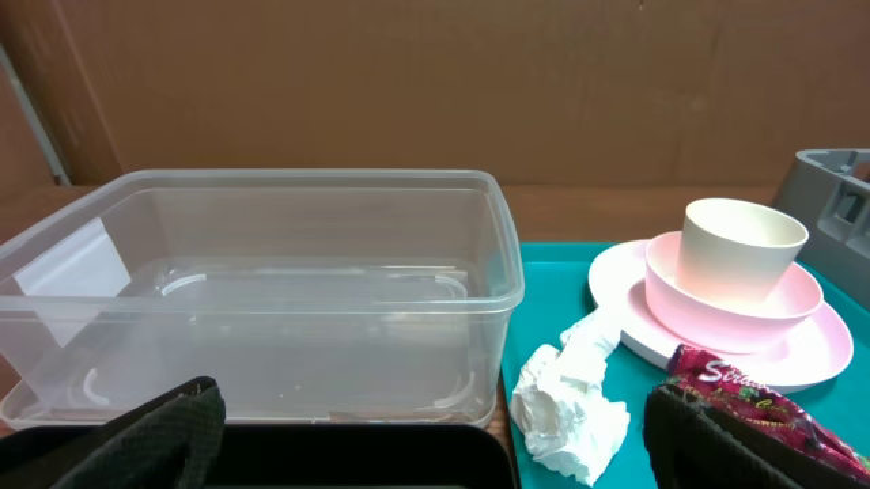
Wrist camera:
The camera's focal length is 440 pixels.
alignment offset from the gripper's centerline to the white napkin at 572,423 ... Right 7 cm; down 10 cm
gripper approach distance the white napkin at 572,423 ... 9 cm
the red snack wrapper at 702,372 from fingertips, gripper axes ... Right 15 cm; down 10 cm; forward 12 cm
